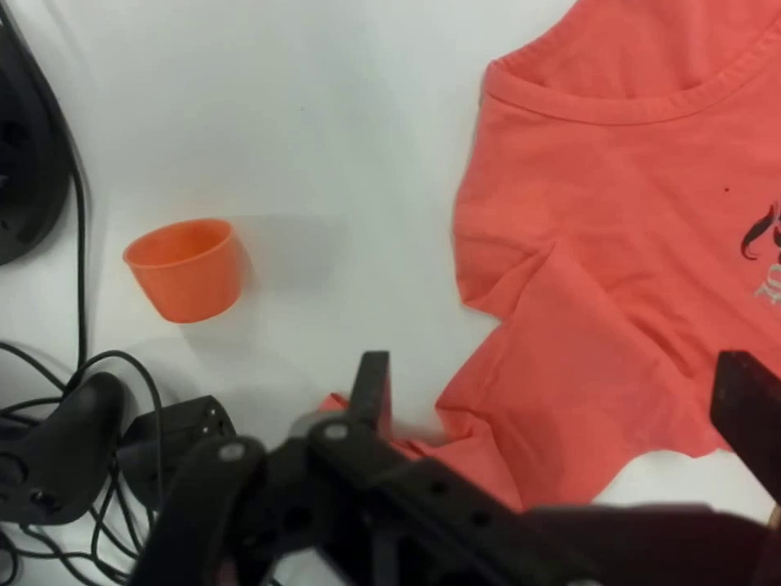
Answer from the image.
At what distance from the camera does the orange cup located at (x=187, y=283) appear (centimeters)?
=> 31 centimeters
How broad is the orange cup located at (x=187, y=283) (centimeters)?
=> 5 centimeters
